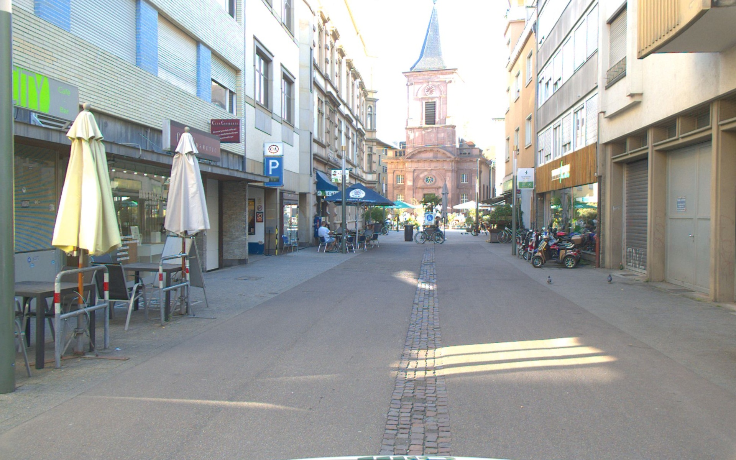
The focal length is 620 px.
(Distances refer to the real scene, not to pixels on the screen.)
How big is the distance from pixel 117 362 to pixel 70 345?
0.80 m

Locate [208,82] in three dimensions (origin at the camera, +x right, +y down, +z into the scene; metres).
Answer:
(-4.49, -3.71, 16.76)

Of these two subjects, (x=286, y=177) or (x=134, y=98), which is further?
(x=286, y=177)

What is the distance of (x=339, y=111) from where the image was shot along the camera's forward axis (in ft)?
134

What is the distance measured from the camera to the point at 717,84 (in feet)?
37.7

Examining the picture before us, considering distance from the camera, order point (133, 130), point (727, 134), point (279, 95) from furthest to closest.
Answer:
point (279, 95) → point (133, 130) → point (727, 134)

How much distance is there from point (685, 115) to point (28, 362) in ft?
42.7

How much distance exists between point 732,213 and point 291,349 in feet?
29.5

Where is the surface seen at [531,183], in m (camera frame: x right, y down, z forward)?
(7.90, -2.08, 31.09)

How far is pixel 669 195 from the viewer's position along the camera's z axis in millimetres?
15153

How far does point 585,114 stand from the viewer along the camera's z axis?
21276 mm

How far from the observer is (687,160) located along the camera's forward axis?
559 inches

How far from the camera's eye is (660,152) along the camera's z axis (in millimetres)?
15200

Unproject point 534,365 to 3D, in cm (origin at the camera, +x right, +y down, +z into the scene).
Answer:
(172, 143, 664)

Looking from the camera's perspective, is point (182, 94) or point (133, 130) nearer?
point (133, 130)

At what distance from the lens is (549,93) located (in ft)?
92.3

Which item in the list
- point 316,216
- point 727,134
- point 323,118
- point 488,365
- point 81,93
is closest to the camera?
point 488,365

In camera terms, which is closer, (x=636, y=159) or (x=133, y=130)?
(x=133, y=130)

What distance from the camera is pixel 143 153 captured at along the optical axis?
11149mm

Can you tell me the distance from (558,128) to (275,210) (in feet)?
40.2

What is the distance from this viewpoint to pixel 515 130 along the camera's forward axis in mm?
39766

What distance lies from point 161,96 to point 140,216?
4358 millimetres

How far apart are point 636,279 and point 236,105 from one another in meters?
12.7
